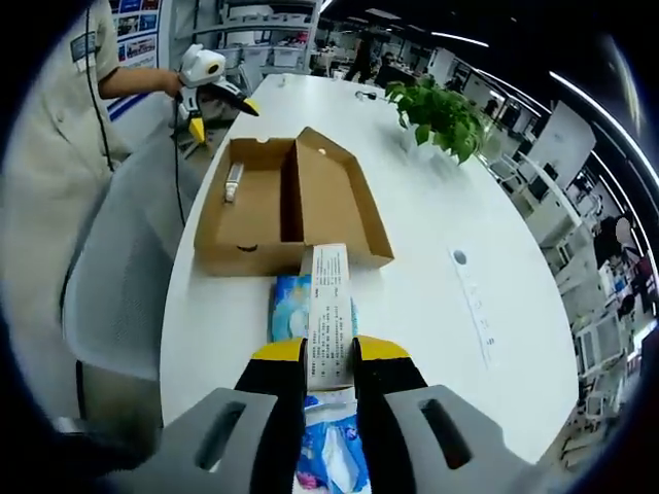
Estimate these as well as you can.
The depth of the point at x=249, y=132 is 60.8 cm.
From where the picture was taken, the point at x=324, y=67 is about 388.8 cm away.
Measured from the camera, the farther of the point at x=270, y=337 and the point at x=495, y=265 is the point at x=495, y=265.
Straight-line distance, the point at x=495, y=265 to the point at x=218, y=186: 68.6 cm.
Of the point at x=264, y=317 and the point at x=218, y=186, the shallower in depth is the point at x=264, y=317.
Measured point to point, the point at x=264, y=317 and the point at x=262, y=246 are 11.1 cm apart.
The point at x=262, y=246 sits 26.9 cm from the camera.
